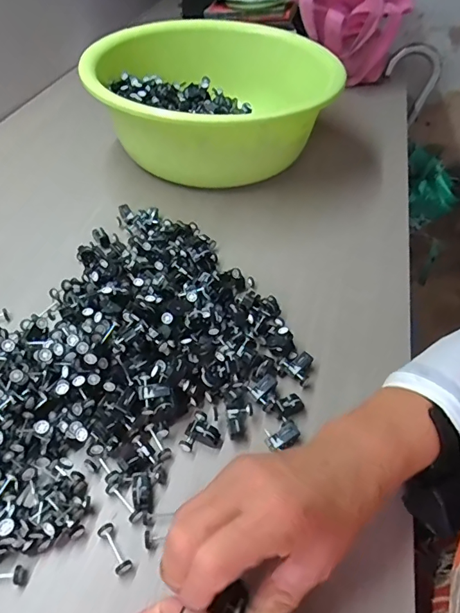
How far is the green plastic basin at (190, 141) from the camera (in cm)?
59.4
